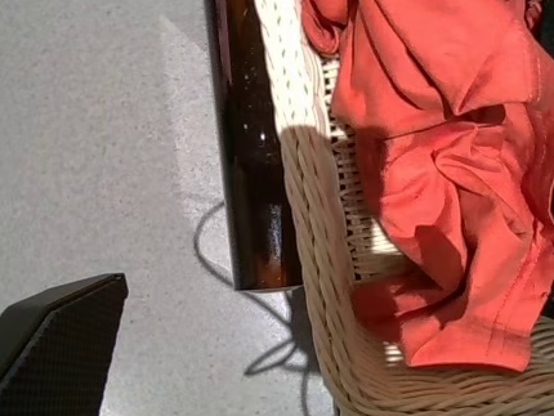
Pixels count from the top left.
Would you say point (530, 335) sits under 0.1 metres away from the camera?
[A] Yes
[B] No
B
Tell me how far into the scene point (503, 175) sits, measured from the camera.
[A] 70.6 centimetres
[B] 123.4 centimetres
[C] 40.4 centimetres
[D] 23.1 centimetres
D
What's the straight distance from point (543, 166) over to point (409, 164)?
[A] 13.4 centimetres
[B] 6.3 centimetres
B
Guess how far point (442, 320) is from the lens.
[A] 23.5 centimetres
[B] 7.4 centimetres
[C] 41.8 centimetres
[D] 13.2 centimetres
A
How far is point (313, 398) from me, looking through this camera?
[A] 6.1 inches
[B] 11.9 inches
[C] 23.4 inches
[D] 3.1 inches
C
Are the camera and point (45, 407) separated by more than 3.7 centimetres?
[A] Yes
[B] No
A
